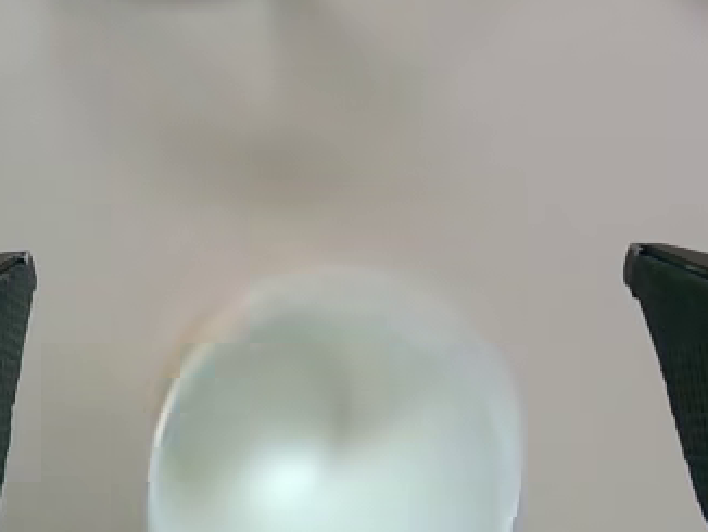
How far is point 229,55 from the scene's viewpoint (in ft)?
0.789

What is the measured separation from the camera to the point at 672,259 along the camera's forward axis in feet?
0.337

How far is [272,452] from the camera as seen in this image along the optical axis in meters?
0.243

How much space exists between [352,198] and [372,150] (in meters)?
0.016

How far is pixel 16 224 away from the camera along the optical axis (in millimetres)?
221

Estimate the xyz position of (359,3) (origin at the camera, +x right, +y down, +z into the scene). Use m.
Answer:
(0.002, -0.079, 0.253)

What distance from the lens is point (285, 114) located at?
0.809 feet

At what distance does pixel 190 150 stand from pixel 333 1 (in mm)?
63

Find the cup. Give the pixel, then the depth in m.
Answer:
[335,463], 0.249 m

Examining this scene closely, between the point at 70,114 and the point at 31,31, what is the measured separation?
2.5 centimetres

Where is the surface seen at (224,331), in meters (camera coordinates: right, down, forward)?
(-0.036, 0.018, 0.239)

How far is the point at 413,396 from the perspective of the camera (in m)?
0.255

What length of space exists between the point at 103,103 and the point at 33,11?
32 millimetres

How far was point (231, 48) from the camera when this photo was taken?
24.1 centimetres

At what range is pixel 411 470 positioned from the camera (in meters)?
0.254
